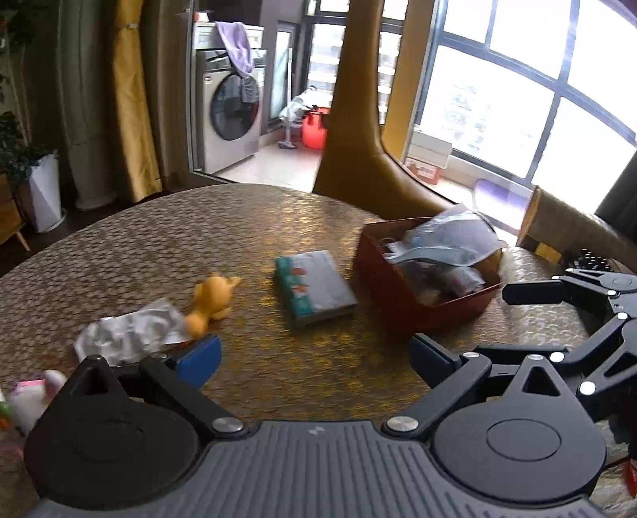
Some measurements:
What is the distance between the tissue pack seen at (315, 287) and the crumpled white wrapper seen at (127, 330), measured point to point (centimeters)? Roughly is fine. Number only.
26
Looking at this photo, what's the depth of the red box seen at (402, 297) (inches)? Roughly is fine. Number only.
15
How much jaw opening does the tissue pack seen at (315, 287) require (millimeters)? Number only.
90
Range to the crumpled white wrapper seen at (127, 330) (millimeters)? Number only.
317
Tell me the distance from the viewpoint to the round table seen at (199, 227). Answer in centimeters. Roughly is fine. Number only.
52
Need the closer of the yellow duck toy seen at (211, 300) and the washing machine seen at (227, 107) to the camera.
yellow duck toy
